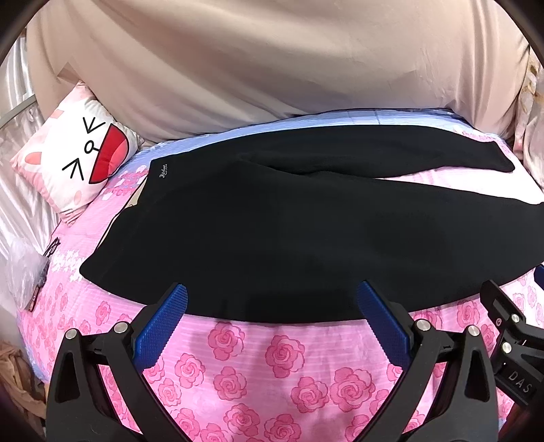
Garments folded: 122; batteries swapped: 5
How far from the camera would you say the beige curtain near (272,61) is? No need to be exact. Answer in a sentence.

That's 12in.

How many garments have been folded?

122 garments

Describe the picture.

A black long-sleeved top lies spread out on a pink rose-print sheet, with a printed pillow to the left, pale fabric behind it and black gripper fingers with blue pads in front.

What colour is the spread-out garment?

Black

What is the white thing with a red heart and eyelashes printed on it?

It is a pillow.

